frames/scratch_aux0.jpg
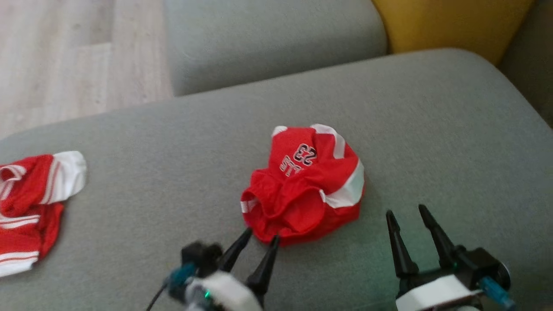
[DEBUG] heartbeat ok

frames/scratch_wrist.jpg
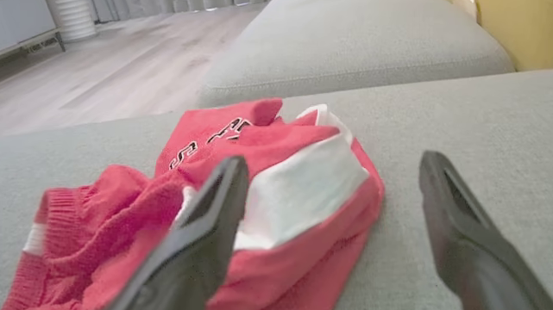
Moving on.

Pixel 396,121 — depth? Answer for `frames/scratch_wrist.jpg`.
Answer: Around 15.2 in
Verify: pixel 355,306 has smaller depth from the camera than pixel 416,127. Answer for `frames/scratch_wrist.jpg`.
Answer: Yes
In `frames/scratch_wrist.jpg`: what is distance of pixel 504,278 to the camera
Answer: Around 2.7 in
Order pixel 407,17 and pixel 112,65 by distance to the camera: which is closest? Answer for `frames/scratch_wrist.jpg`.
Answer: Pixel 407,17
